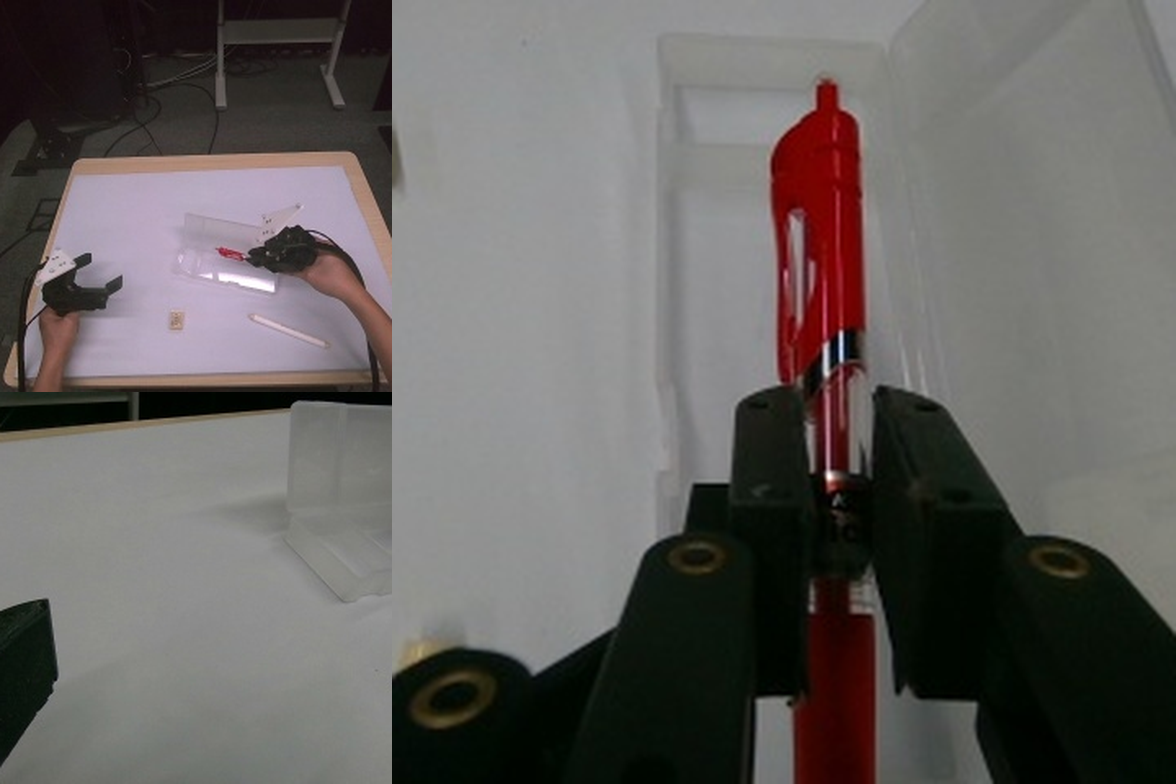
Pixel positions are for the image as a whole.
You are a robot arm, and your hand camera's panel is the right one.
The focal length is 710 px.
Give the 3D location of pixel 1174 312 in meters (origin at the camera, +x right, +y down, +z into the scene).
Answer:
(0.073, -0.015, 0.135)

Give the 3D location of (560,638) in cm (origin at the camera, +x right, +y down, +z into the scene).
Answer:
(-5.3, 5.9, 16.7)

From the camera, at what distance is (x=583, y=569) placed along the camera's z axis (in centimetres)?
17.3

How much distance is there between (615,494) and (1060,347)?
0.112 m

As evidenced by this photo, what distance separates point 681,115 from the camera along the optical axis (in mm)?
230

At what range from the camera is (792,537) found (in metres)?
0.070

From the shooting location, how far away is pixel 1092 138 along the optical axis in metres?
0.155

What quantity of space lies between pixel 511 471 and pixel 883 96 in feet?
0.558

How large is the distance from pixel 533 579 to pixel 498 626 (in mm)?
13

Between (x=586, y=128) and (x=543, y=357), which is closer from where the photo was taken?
(x=543, y=357)

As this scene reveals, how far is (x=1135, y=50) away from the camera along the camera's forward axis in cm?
14.7

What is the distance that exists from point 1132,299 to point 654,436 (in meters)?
0.117

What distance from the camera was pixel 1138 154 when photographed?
0.145 metres

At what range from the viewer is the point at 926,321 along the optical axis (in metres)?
0.213

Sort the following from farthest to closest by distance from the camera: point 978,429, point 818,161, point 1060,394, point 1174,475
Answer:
point 978,429 > point 1060,394 > point 1174,475 > point 818,161

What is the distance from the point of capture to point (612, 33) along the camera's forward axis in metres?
0.238

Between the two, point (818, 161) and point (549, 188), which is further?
point (549, 188)
